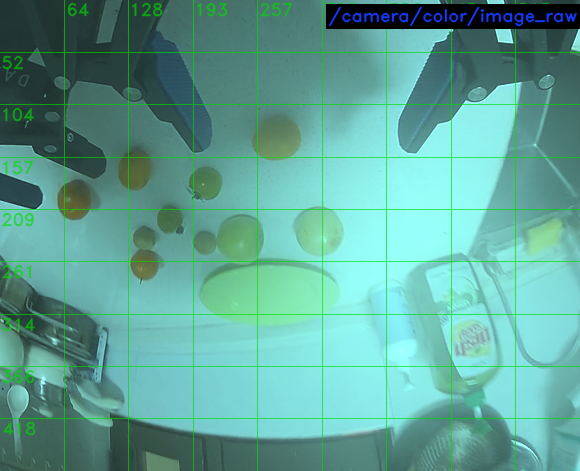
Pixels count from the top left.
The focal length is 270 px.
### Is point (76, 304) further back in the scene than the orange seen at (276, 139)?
Yes

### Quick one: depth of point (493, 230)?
Around 38.5 centimetres

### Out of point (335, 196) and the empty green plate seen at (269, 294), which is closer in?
Point (335, 196)

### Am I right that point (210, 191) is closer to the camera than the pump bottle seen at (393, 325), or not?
Yes

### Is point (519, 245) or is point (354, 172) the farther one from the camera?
Point (519, 245)

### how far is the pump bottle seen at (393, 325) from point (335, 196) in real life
Around 24.4 centimetres

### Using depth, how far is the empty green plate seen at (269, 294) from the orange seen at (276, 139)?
Around 30.4 centimetres

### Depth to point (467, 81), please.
Around 6.0 centimetres

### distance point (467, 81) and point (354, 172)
Around 19.3 centimetres

